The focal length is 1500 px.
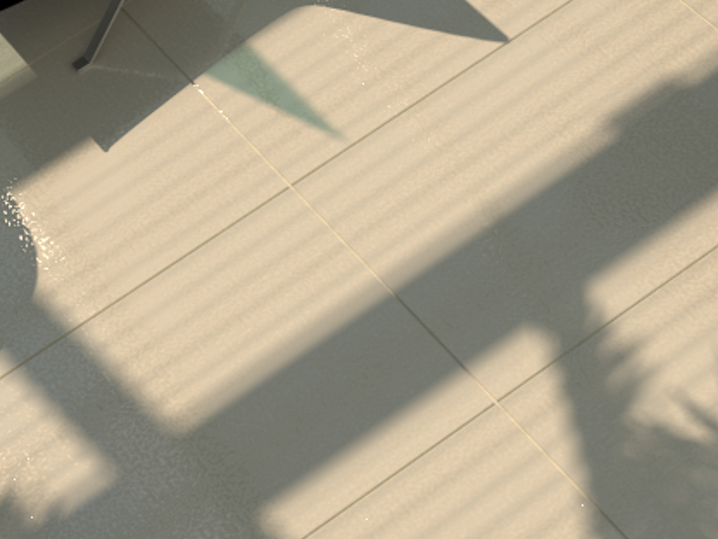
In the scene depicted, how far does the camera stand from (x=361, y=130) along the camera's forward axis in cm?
402

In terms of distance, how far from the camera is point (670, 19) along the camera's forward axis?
4141 millimetres

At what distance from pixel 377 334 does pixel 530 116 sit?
75 cm

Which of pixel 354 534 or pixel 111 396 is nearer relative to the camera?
pixel 354 534

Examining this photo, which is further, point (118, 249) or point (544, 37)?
point (544, 37)

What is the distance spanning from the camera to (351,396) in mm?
3573

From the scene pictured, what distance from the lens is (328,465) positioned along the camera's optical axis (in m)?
3.47

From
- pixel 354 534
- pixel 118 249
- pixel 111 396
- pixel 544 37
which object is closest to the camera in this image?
pixel 354 534

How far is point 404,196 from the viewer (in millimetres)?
3887

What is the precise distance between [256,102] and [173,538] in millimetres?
1272

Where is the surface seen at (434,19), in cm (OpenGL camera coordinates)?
(19, 66, -421)

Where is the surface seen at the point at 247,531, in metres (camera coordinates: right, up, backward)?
(-0.25, -0.60, -3.39)

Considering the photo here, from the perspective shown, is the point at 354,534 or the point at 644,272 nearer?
the point at 354,534

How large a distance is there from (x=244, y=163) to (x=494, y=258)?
2.34 ft

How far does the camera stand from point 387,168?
394 cm

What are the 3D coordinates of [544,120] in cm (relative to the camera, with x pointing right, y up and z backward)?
(47, 37, -399)

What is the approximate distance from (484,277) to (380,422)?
47 cm

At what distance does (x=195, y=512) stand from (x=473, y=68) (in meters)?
1.44

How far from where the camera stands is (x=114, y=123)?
409 centimetres

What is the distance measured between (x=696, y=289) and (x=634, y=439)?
432 millimetres

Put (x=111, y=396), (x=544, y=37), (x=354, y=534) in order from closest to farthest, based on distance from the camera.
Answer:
(x=354, y=534), (x=111, y=396), (x=544, y=37)

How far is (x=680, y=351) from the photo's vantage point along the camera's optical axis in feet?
11.8

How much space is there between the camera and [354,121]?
4033mm
